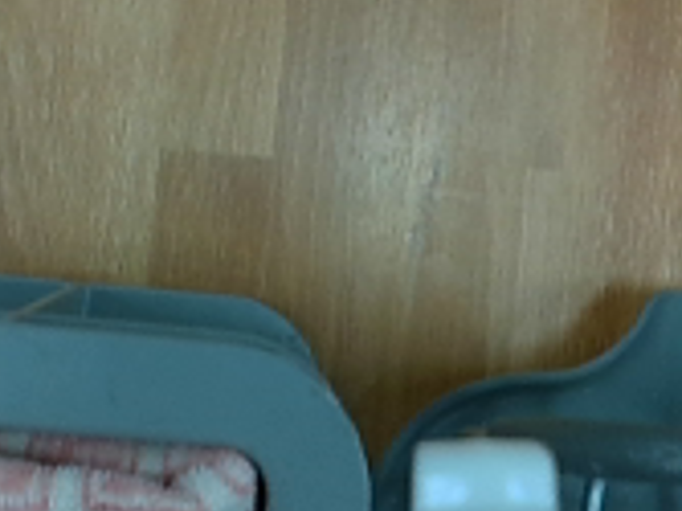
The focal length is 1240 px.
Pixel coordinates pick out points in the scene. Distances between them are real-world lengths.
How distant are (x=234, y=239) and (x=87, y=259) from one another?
3.6cm

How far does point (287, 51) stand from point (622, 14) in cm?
8.6

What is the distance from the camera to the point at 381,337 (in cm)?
31.2

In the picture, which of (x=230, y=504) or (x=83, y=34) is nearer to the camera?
(x=230, y=504)

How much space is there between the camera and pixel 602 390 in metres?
0.293

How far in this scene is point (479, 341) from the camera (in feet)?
1.030

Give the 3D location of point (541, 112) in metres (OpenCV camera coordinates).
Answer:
(0.051, -0.036, 0.314)

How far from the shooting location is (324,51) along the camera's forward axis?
0.309 metres

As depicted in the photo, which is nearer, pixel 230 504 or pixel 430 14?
pixel 230 504

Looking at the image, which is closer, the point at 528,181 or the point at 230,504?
the point at 230,504

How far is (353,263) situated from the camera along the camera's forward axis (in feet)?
1.019

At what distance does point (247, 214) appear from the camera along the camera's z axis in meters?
0.308

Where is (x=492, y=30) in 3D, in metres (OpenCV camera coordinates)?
(0.038, -0.057, 0.312)

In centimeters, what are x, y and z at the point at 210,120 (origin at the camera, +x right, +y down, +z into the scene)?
(-3.2, -3.3, 30.7)

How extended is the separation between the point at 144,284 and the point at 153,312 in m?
0.015

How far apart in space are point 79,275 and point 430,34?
10.5cm

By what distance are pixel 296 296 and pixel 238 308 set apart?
0.77 inches

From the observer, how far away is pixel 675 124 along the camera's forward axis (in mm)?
317

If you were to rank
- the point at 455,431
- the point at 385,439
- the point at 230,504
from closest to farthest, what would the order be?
the point at 230,504
the point at 455,431
the point at 385,439

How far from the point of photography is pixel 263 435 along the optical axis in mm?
191

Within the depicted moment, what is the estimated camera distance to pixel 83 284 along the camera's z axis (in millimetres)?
305

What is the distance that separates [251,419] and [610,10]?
0.173 meters

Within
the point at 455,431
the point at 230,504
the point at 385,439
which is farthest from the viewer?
the point at 385,439
